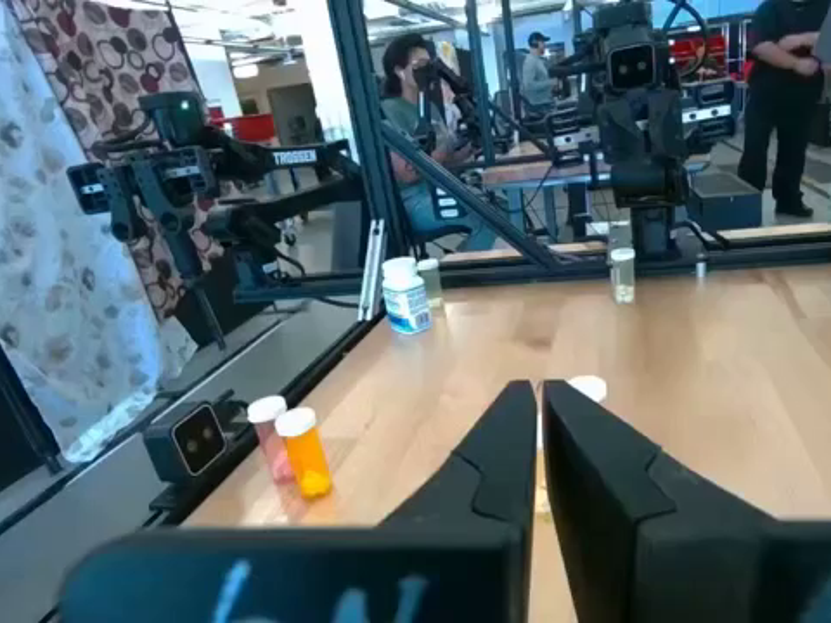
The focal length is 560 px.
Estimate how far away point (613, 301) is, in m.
0.661
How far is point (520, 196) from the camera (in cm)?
200.6
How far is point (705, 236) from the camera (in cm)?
75.2
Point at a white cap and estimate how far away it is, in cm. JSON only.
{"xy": [296, 421], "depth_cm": 37.6}
